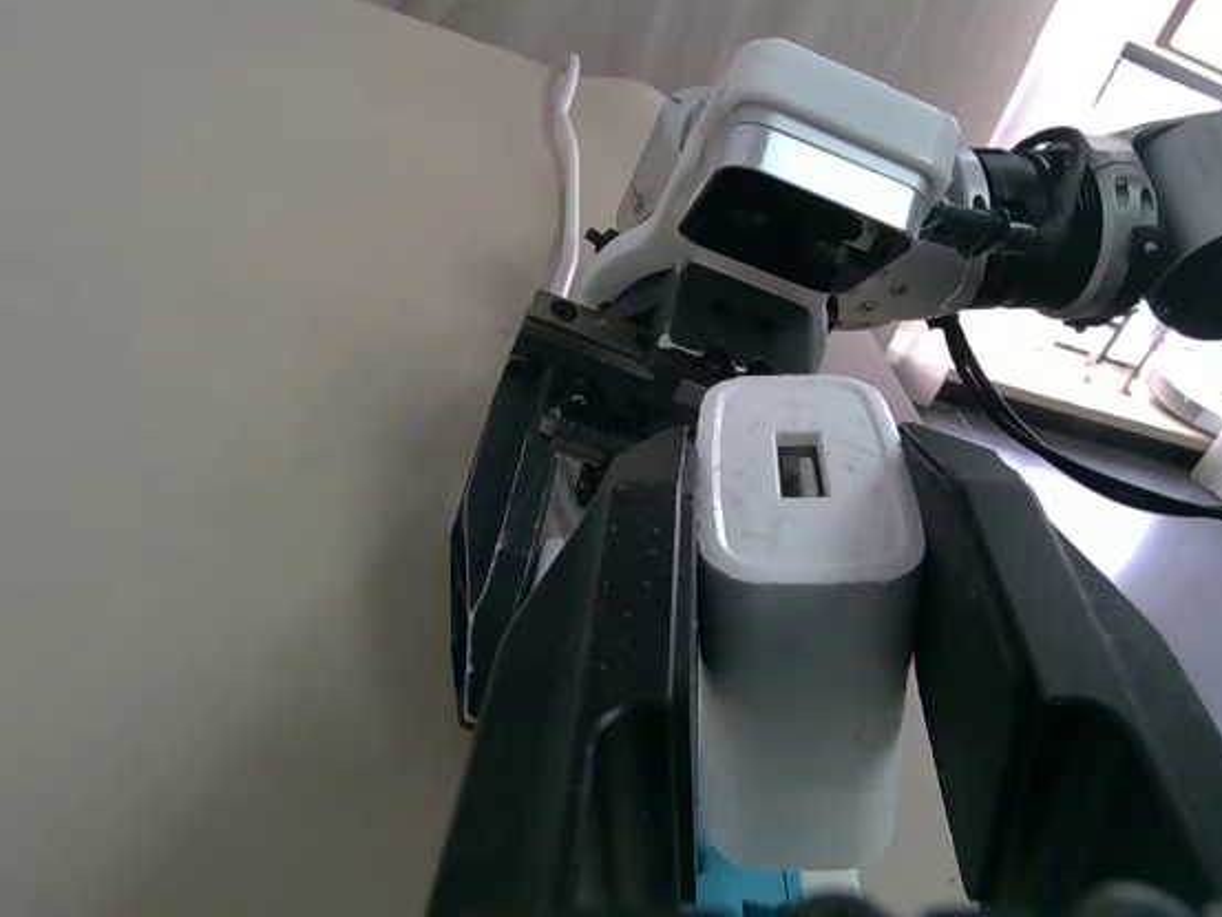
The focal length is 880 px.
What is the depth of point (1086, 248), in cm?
27.2
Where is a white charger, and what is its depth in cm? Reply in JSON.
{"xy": [801, 641], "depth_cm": 8.1}
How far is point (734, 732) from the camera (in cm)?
8.9
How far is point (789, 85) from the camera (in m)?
0.149
